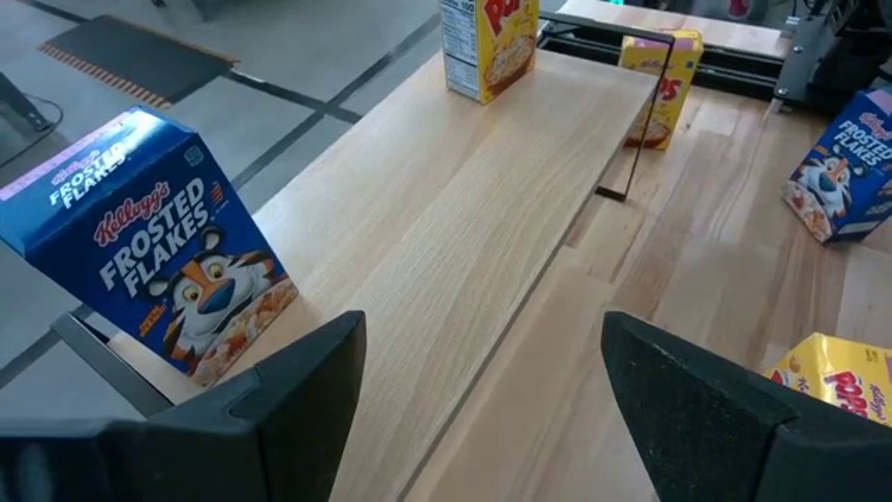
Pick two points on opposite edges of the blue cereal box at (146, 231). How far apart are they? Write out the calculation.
Real span ≈ 12.1 cm
Endpoints: (63, 151), (255, 337)
Apparent span = √((255 - 63)² + (337 - 151)²) = 267 px
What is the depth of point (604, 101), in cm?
35.9
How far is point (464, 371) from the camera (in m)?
0.233
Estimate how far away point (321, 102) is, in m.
2.191
